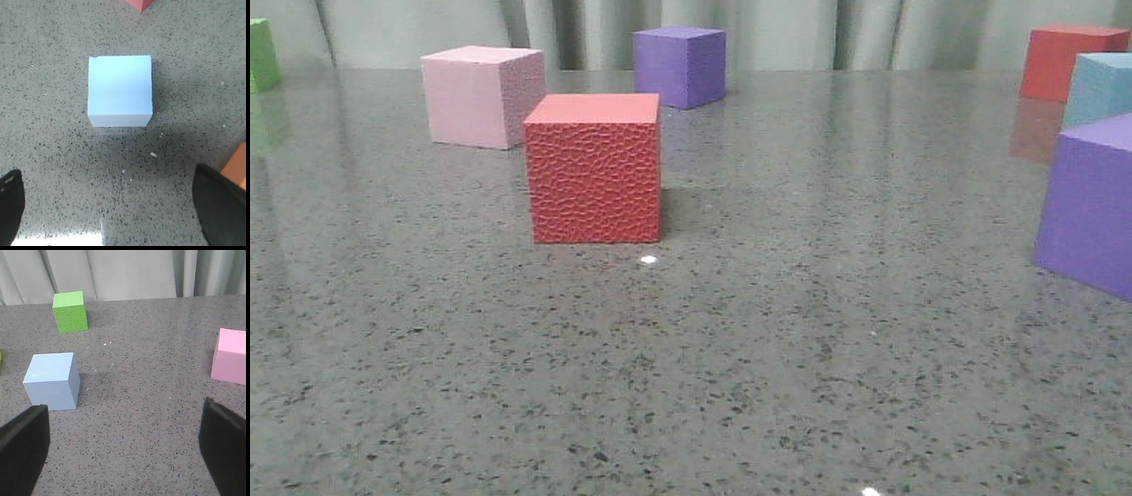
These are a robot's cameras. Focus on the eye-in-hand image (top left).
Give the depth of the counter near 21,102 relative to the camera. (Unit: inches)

11.5 inches

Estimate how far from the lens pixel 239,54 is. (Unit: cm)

31.6 centimetres

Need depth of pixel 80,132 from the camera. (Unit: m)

0.288 metres

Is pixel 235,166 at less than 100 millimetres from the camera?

Nope

